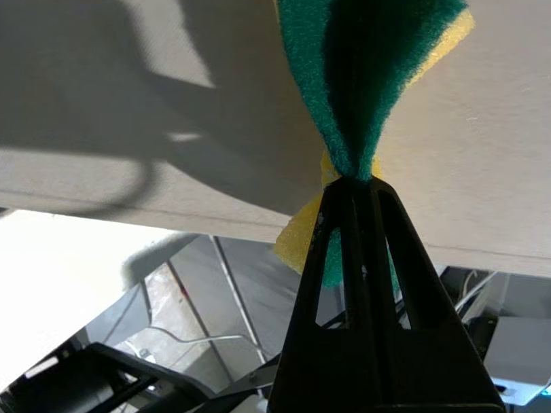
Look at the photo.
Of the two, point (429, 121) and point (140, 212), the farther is point (140, 212).
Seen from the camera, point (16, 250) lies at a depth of 10.3 inches.
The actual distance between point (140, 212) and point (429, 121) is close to 5.5 inches.
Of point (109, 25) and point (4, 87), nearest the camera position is point (109, 25).
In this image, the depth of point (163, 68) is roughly 6.7 inches.
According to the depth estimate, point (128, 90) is 7.1 inches from the camera.
